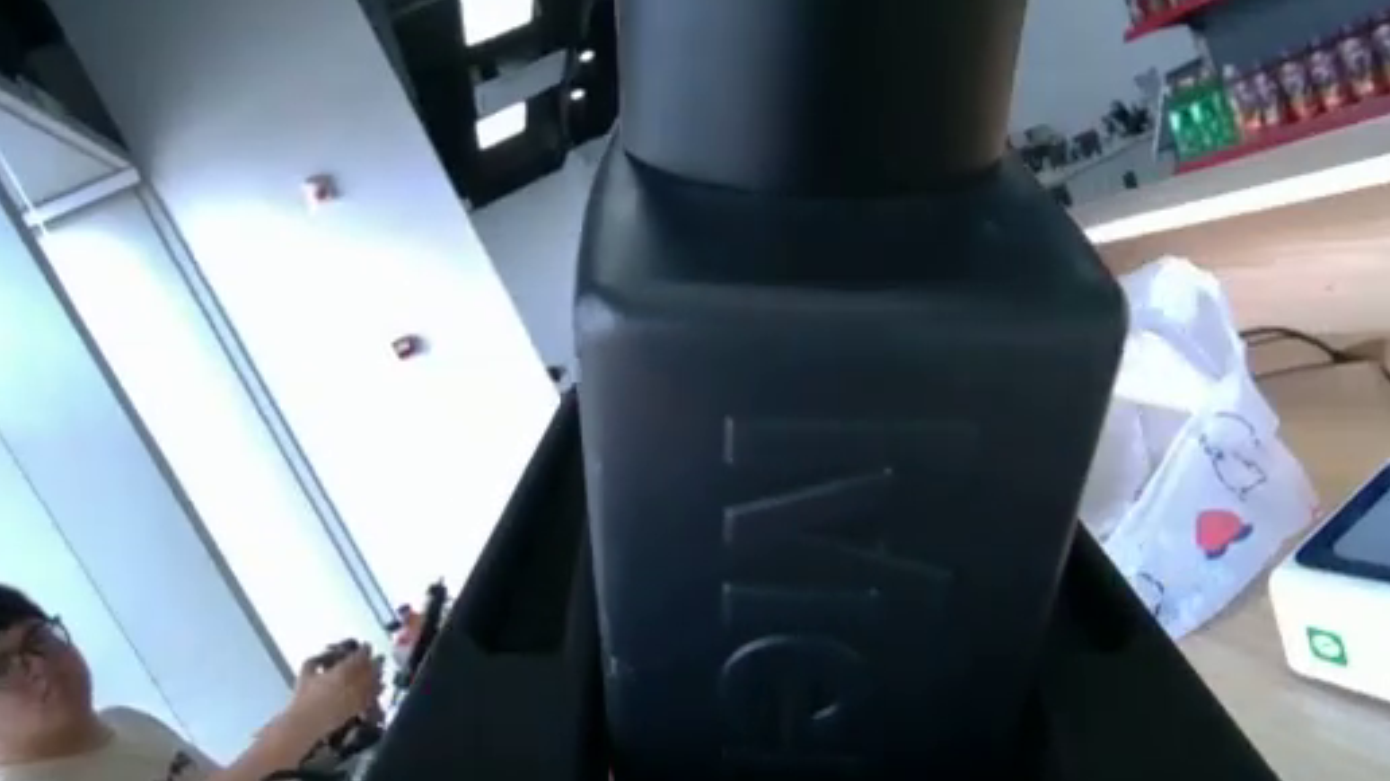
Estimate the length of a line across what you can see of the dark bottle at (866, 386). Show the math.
Actual span ≈ 3.4 cm
Edge pixels: (580, 386), (1108, 386)
Span in the image = 1108 − 580 = 528 px
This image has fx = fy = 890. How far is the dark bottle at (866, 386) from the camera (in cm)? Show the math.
Distance from the camera = focal length × actual span / span in the image = 890 × 3.4 / 528 = 5.7 cm
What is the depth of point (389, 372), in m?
3.353
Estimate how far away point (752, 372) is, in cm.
5.6
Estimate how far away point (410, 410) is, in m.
3.405
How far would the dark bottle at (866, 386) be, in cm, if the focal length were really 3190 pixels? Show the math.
Distance from the camera = focal length × actual span / span in the image = 3190 × 3.4 / 528 = 20.5 cm
